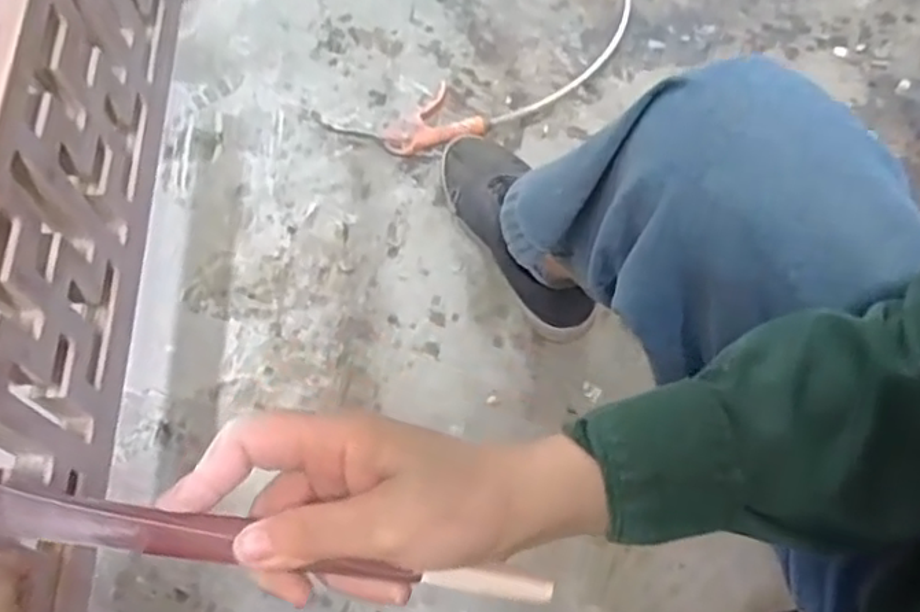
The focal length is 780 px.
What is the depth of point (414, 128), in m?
0.921
